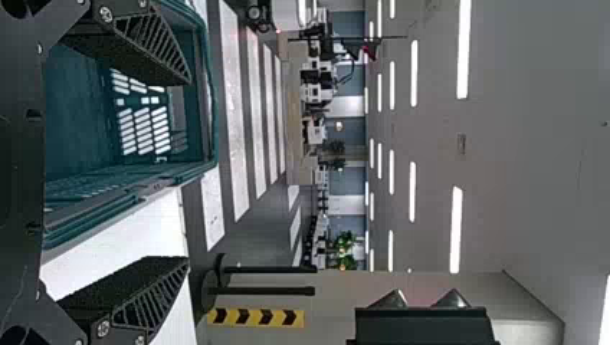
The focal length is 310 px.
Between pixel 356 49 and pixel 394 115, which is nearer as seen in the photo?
pixel 356 49

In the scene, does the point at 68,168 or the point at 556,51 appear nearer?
the point at 68,168

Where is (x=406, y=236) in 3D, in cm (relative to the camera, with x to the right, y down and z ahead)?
(227.8, 147.6, 701.3)

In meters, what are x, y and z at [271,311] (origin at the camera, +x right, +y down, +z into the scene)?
(-0.270, 1.118, 2.475)

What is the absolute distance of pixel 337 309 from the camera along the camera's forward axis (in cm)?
252.6

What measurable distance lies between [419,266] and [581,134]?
4.446 meters

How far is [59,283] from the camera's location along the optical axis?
14.51 inches

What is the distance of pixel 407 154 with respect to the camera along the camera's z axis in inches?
269.48

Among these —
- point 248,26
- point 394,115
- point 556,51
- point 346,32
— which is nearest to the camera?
point 556,51

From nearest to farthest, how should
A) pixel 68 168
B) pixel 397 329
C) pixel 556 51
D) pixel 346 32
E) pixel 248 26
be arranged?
pixel 68 168 → pixel 397 329 → pixel 556 51 → pixel 248 26 → pixel 346 32

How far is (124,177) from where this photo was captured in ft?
1.140

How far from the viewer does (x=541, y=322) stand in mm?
2252

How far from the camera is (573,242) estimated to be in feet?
7.016

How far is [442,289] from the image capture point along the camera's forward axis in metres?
2.748

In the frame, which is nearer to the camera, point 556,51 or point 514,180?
point 556,51

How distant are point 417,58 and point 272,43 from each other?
107.13 inches

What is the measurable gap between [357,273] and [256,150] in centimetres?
208.0

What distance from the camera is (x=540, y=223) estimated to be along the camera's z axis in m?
2.481

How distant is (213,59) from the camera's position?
9.166ft

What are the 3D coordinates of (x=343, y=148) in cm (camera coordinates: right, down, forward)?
(137.4, -81.0, 1134.1)

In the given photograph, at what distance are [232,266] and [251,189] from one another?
3.977 ft

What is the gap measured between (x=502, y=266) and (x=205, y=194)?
9.523ft

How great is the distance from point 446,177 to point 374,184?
221.12 inches
